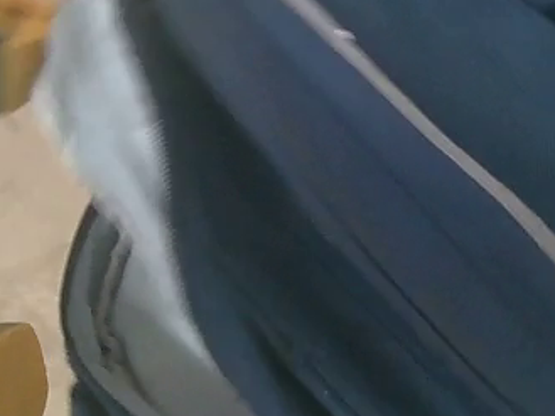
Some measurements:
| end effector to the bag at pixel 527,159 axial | 17 cm |
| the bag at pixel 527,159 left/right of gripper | Right |
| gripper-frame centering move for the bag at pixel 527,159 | Right: 6 cm, then down: 7 cm |
